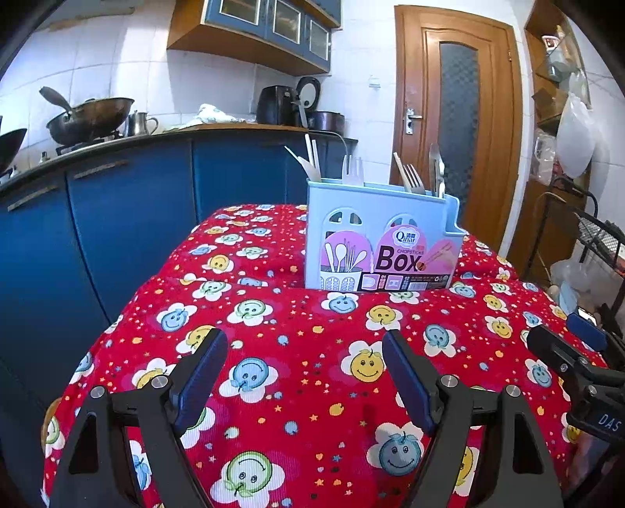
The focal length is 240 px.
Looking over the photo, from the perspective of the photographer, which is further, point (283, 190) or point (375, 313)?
point (283, 190)

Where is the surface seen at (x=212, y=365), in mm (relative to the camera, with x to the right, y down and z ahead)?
(-39, 40, 89)

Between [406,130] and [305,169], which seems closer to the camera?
[305,169]

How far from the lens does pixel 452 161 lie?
1210 mm

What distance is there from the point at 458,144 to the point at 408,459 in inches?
63.74

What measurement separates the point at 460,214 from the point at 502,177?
15.99 inches

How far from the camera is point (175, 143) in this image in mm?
530

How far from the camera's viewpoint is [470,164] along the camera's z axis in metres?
1.154

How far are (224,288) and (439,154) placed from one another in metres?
0.309

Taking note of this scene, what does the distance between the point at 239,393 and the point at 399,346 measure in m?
0.109

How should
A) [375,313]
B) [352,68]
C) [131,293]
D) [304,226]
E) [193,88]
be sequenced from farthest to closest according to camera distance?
[352,68] > [193,88] > [131,293] > [304,226] > [375,313]

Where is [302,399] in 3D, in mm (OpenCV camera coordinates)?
(-3, 86, 141)

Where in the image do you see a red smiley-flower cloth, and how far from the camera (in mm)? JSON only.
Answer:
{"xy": [313, 352], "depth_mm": 177}

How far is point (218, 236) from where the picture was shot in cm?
36.1

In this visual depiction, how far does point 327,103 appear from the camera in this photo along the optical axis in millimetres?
1454

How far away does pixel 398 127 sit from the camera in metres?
1.287

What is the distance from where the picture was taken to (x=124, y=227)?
48.4 cm

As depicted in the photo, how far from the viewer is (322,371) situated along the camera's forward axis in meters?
0.162

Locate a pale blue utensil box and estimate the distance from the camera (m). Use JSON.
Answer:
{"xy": [380, 238], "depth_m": 0.228}
